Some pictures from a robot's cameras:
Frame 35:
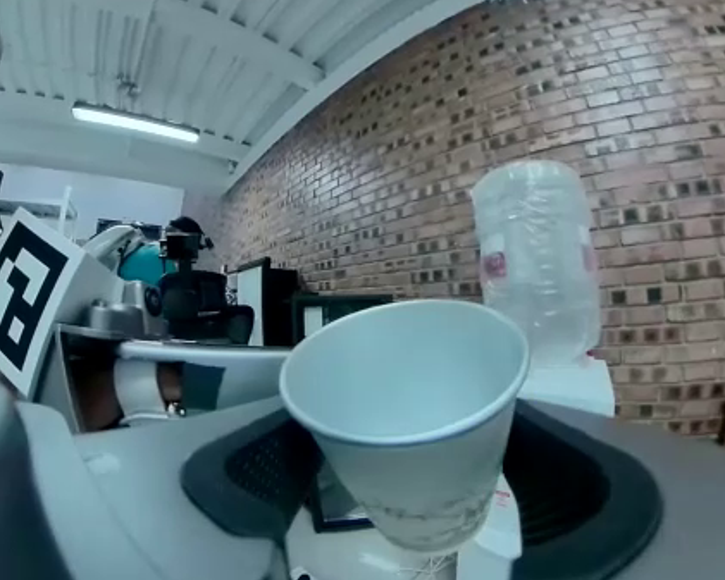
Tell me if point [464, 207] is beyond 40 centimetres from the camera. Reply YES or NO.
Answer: YES.
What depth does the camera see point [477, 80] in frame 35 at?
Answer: 79.6 centimetres.
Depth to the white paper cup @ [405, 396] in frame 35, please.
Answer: 9.8 centimetres.
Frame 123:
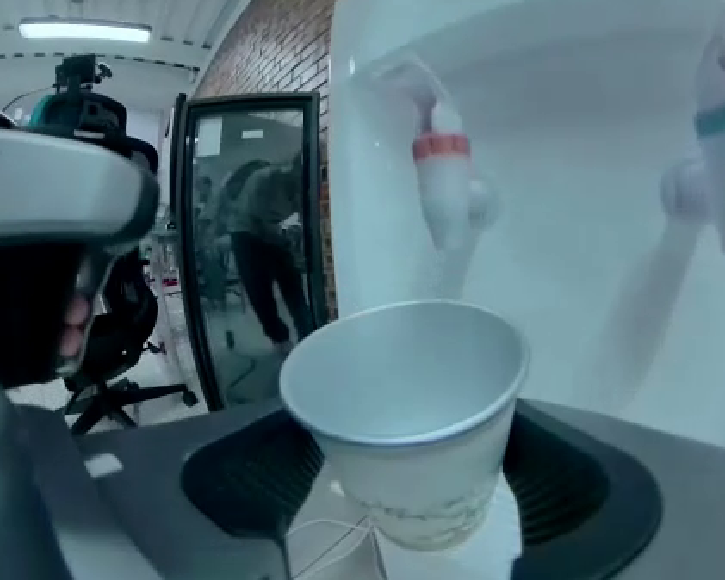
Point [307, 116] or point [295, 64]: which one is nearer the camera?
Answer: Point [307, 116].
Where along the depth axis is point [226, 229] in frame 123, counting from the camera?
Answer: 64.1 centimetres.
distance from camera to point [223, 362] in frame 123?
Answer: 70.0 centimetres.
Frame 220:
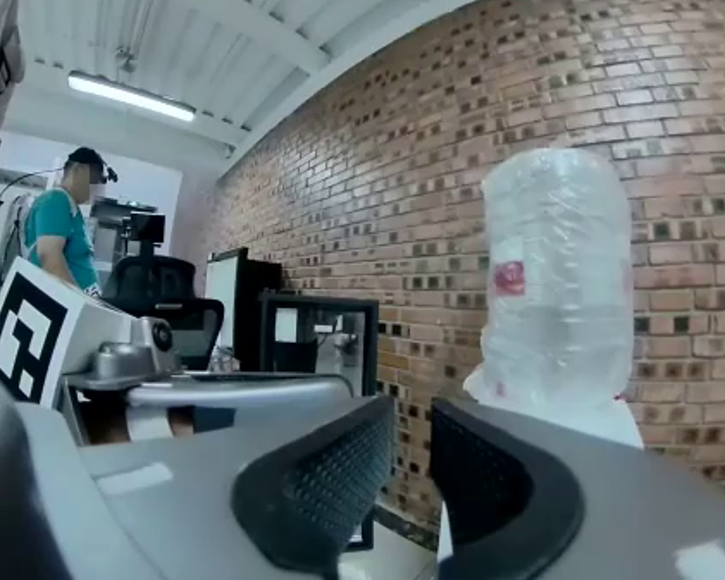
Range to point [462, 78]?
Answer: 76.9 centimetres.
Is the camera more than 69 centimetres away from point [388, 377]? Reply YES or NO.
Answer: YES.
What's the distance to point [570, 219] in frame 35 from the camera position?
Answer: 37.4 centimetres.
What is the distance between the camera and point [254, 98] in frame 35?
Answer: 201.5 centimetres.
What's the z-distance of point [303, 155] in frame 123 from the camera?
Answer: 61.1 centimetres.
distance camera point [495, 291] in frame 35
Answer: 47.1 centimetres.
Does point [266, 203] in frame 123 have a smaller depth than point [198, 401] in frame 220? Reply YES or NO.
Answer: NO.
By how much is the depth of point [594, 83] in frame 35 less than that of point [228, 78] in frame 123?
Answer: 92.7 centimetres.
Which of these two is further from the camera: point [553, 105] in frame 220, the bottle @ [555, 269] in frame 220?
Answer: Point [553, 105] in frame 220.
